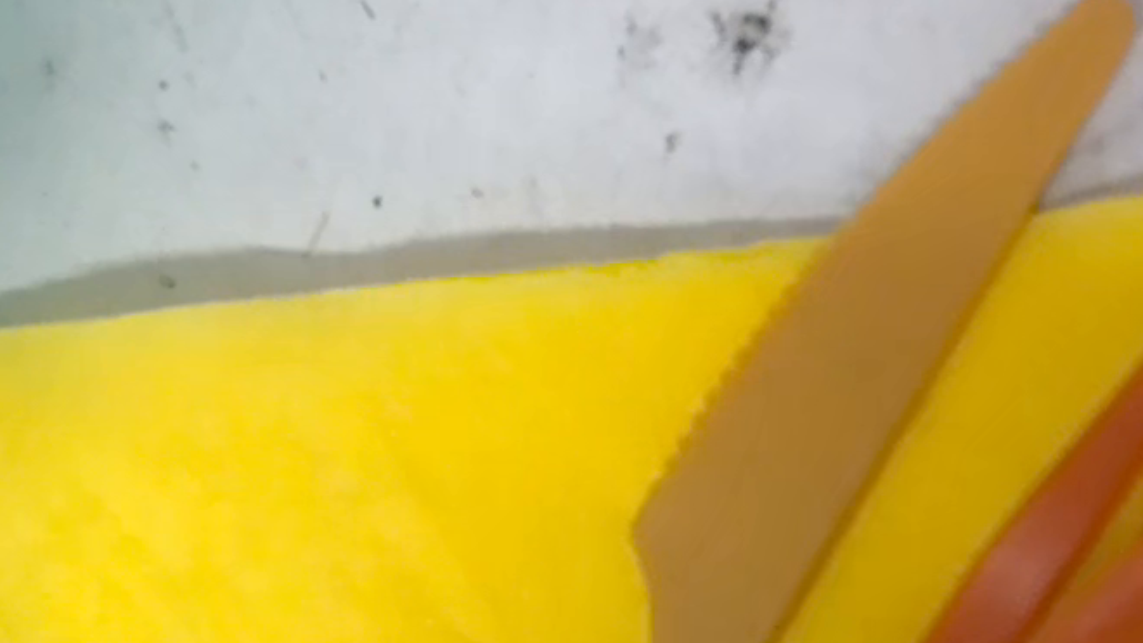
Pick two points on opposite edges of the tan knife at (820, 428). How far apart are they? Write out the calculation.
True size ≈ 1.3 cm
Edge pixels: (730, 374), (878, 463)
Size in pixels = √((878 − 730)² + (463 − 374)²) = 173 px
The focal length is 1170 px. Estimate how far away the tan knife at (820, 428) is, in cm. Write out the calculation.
Distance from the camera = focal length × true size ÷ size in pixels = 1170 × 1.3 ÷ 173 = 8.8 cm
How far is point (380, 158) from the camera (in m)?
0.115
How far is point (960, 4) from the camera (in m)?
0.091
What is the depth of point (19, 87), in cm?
14.0
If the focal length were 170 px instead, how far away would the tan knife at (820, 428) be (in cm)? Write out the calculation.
Distance from the camera = focal length × true size ÷ size in pixels = 170 × 1.3 ÷ 173 = 1.3 cm
